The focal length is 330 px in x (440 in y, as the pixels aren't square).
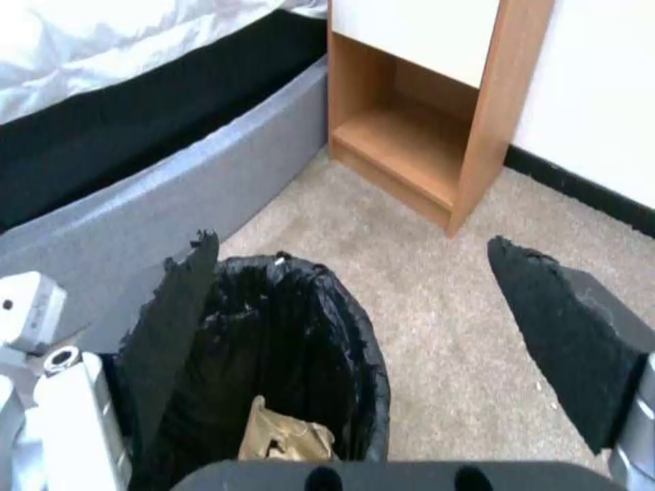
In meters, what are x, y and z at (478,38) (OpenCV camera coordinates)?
(0.257, -0.268, 0.569)

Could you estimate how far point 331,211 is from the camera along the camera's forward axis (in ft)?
2.77

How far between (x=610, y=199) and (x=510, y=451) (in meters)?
0.58

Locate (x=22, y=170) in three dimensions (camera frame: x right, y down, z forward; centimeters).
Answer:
(-45.6, -8.5, 49.4)

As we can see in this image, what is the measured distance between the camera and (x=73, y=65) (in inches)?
18.78

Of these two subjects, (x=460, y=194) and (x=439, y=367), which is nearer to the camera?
(x=439, y=367)

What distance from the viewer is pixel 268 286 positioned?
0.39 metres

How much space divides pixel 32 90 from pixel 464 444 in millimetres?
742

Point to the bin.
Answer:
(301, 354)

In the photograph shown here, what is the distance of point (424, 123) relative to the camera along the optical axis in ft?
3.11

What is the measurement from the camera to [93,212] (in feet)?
1.87

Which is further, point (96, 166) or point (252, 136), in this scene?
point (252, 136)

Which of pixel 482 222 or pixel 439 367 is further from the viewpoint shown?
pixel 482 222

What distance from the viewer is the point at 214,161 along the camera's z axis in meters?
0.68

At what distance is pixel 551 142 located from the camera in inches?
33.40

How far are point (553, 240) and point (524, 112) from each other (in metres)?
0.27

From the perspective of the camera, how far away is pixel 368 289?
2.314 feet

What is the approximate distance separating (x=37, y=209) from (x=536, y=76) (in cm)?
105.5
